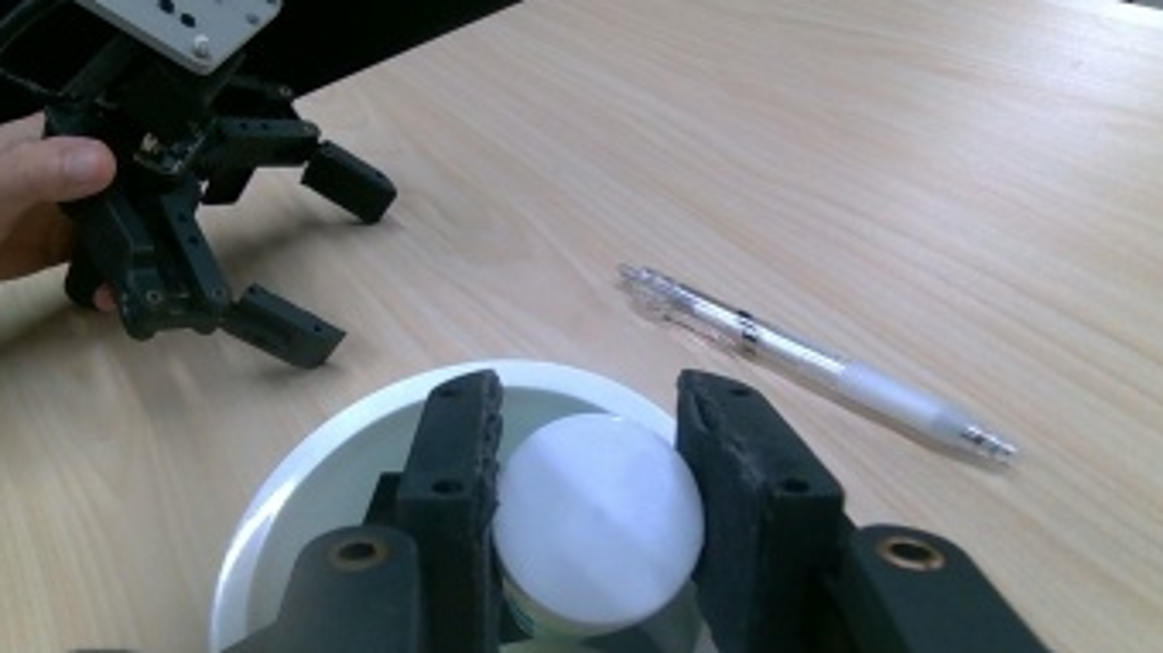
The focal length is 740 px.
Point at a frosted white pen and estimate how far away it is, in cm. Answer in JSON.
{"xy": [665, 299], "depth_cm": 28.0}
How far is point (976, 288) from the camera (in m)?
0.27
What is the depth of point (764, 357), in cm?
25.8
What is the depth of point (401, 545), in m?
0.07
